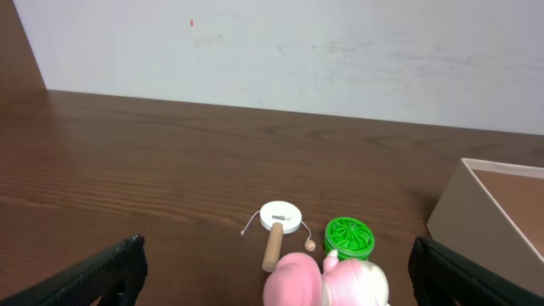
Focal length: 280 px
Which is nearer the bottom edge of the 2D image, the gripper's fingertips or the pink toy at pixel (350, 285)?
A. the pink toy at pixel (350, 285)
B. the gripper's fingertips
A. the pink toy at pixel (350, 285)
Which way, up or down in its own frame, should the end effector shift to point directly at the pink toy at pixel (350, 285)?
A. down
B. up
A. down
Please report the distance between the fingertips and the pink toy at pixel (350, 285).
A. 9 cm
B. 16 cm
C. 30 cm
B. 16 cm
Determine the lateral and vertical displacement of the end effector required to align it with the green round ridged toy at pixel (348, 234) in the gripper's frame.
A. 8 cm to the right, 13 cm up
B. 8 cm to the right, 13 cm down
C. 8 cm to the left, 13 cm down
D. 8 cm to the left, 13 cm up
B. 8 cm to the right, 13 cm down
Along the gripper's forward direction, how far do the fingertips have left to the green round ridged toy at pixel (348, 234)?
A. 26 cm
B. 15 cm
B. 15 cm
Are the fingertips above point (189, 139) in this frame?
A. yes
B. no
B. no
